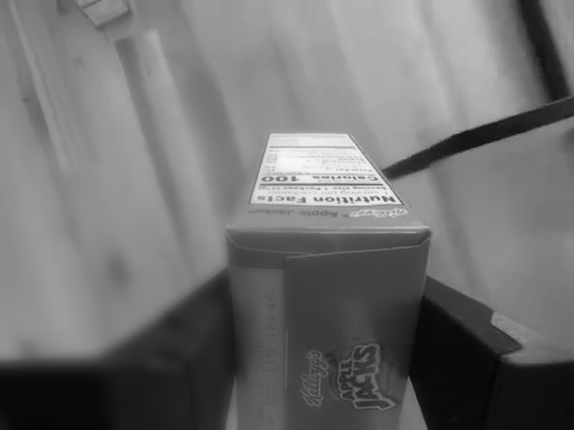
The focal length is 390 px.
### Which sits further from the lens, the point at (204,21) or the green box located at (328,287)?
The point at (204,21)

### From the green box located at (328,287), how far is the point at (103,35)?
Approx. 15.8 inches

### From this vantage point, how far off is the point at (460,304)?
Approx. 3.1 inches

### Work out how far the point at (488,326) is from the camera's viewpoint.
Approx. 2.7 inches

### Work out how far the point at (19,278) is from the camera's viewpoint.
Approx. 14.6 inches

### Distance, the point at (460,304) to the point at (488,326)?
Approx. 0.4 inches

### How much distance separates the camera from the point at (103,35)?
Approx. 14.9 inches

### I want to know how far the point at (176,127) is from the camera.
Approx. 14.9 inches

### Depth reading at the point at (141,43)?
Approx. 14.9 inches

